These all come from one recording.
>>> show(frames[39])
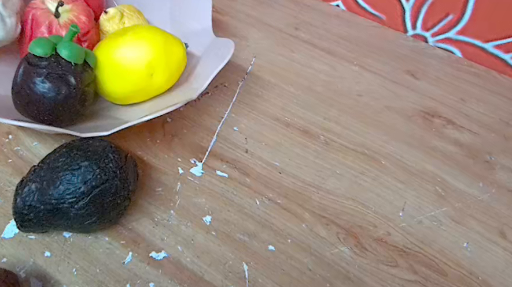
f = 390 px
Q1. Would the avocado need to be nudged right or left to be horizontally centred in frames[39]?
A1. Right

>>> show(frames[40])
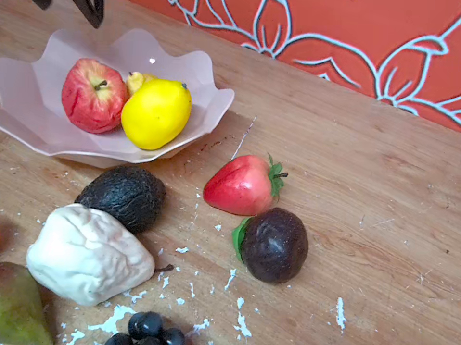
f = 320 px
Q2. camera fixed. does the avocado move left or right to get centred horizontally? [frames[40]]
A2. Right

